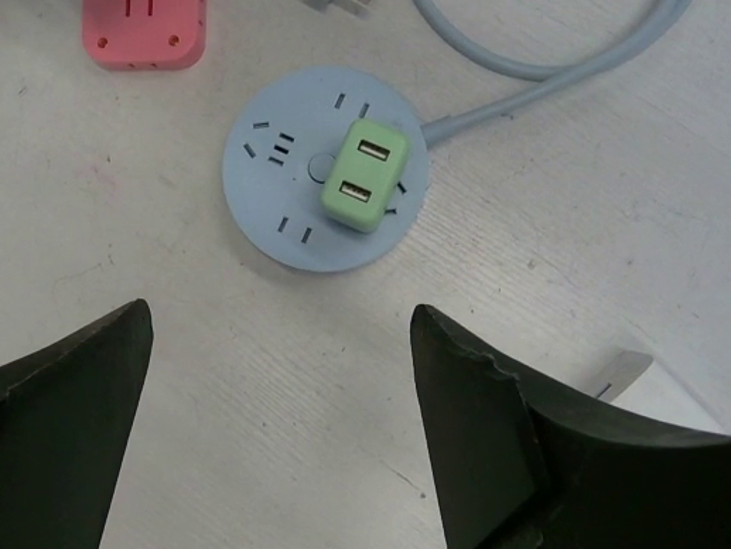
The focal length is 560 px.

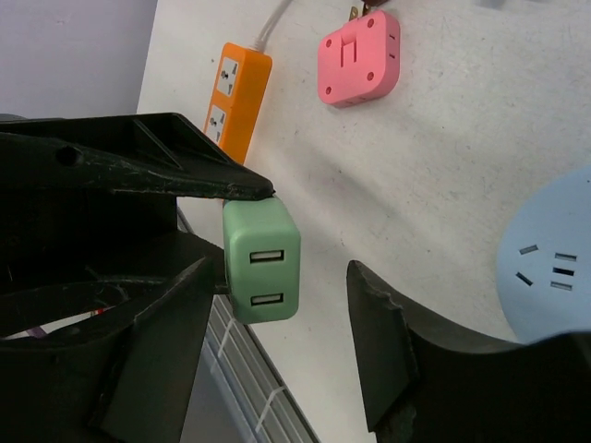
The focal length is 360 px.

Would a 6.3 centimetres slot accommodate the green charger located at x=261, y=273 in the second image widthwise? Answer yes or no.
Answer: Yes.
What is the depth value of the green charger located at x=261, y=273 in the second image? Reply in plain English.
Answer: It's about 13 centimetres away.
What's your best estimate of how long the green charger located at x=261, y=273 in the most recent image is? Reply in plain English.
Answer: close to 5 centimetres
